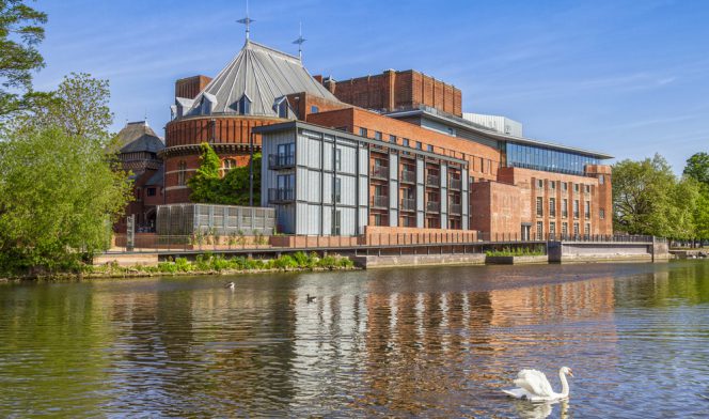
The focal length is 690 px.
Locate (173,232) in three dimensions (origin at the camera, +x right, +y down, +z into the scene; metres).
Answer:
(-14.01, 1.78, 53.12)

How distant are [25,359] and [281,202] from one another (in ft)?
153

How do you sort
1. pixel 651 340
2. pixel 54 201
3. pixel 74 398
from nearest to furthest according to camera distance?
1. pixel 74 398
2. pixel 651 340
3. pixel 54 201

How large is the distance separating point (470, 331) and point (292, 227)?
42118 millimetres

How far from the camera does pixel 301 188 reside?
201ft

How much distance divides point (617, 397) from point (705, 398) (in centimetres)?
152

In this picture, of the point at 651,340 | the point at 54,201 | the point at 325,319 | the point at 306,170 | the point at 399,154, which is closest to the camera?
the point at 651,340

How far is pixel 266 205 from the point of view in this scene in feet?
206

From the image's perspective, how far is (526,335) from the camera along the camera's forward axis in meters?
18.8

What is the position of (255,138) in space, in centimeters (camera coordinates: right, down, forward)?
(-1056, -759, 7338)

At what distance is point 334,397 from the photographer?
11.8 metres

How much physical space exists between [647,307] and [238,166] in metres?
52.0

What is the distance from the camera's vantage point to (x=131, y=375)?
44.1 feet

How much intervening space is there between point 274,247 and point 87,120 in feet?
58.2

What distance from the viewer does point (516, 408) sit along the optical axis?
1110 cm

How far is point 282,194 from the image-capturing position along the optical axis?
61.8m

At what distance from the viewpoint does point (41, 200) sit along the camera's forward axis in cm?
3828

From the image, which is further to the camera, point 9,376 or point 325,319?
point 325,319

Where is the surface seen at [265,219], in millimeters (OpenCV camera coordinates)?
(-7704, 877, 59312)

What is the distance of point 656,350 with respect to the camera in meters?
16.4

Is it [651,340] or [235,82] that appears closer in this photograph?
[651,340]

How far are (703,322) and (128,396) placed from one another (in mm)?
17869

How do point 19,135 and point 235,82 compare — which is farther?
point 235,82
